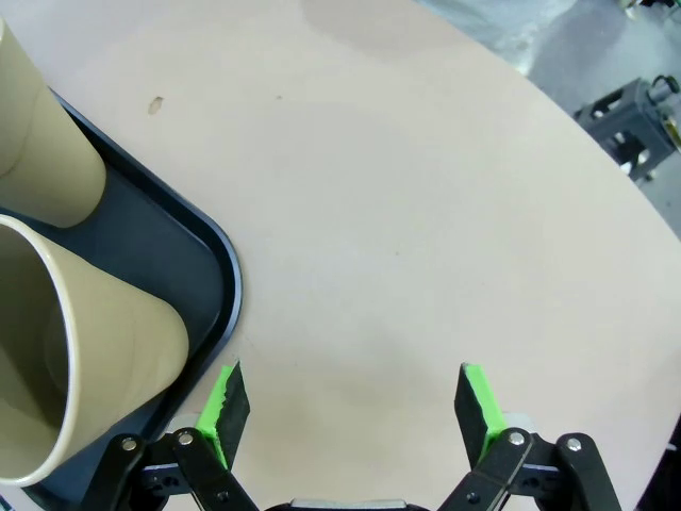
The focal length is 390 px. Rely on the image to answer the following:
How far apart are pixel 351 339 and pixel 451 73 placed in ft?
0.778

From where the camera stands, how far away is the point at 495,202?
281mm

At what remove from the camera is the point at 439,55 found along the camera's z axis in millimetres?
300

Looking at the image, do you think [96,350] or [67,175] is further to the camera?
[67,175]

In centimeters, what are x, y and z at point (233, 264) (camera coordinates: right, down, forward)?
(-6.8, -0.1, 23.6)

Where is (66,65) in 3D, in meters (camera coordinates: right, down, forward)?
(-0.254, -0.185, 0.255)

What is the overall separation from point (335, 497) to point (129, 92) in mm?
344

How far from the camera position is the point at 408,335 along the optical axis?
0.254 metres

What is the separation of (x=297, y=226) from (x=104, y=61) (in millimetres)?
236

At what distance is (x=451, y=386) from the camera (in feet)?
0.829

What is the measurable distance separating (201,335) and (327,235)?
106 millimetres

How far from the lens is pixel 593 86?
1.521 m

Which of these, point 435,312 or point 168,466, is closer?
point 168,466

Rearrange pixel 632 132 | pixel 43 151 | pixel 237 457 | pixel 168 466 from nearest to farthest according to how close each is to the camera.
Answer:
1. pixel 168 466
2. pixel 43 151
3. pixel 237 457
4. pixel 632 132

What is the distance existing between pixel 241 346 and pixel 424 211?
0.157 metres

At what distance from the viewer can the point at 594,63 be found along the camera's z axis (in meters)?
1.566

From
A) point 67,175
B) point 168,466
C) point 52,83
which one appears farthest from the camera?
point 52,83

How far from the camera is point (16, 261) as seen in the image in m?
0.117

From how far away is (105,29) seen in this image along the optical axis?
265 mm

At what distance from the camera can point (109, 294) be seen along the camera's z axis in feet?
0.399

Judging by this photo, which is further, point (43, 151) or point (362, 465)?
point (362, 465)

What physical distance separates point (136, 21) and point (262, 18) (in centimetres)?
12.2

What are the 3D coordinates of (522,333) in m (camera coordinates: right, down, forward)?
(0.136, 0.051, 0.267)
